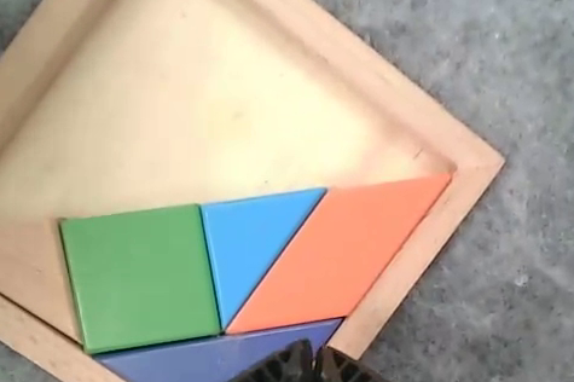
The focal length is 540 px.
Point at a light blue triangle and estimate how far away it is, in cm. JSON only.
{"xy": [253, 242], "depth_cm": 15.3}
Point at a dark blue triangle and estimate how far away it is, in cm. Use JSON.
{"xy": [212, 364], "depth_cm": 15.4}
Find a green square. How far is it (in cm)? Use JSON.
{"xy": [139, 275], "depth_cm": 15.0}
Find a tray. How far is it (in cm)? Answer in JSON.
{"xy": [212, 92], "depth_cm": 15.3}
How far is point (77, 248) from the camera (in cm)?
14.8
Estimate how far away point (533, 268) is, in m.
0.17
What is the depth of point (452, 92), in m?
0.16
